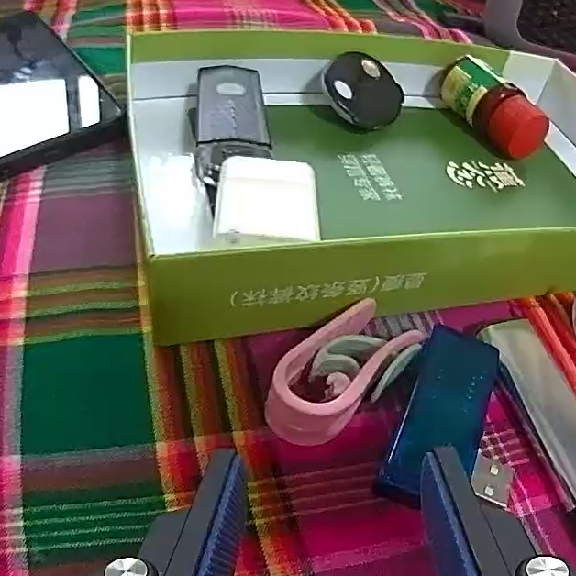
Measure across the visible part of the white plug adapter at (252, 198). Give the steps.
True size: about 3.2 cm
Opposite edges: (216, 198), (318, 200)
Apparent size = sqrt((318 - 216)^2 + (200 - 198)^2) = 102 px
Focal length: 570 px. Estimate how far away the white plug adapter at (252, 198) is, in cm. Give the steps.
Distance = focal length * true size / apparent size = 570 * 3.2 / 102 = 17.9 cm
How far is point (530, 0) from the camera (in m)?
0.333
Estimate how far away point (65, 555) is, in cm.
11.3
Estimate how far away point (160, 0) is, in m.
0.324
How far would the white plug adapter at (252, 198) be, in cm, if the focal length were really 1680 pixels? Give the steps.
Distance = focal length * true size / apparent size = 1680 * 3.2 / 102 = 52.7 cm
